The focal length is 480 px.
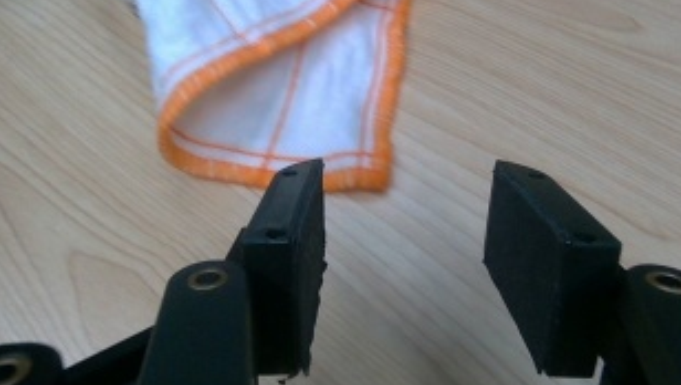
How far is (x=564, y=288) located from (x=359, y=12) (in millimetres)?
161

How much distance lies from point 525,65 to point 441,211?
8.0 cm

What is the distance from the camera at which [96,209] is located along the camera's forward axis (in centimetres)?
17.0

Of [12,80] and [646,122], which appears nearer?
[646,122]

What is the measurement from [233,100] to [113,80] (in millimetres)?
66

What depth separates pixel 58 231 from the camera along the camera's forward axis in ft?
0.546

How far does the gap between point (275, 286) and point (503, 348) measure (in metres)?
0.090

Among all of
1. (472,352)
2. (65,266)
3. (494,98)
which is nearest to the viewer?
(472,352)

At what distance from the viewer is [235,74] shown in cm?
17.0

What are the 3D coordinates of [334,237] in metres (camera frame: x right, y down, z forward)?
(-0.002, 0.015, 0.158)

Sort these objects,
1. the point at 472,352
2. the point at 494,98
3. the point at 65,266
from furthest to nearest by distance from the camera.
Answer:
the point at 494,98 > the point at 65,266 > the point at 472,352

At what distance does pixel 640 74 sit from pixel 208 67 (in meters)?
0.169

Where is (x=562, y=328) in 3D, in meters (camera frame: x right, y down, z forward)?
(0.035, 0.021, 0.074)

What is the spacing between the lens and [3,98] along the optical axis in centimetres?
20.0

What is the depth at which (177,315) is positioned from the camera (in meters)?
0.064

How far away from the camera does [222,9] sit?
16.7 cm

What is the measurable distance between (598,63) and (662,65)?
2.6 centimetres

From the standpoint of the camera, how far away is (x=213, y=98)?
16.6cm

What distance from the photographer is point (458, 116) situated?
7.20 inches

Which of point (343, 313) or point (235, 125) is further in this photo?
point (235, 125)

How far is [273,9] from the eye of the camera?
17.9 cm

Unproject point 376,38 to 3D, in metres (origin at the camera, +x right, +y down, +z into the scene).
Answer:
(0.016, -0.065, 0.202)

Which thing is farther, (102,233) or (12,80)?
(12,80)
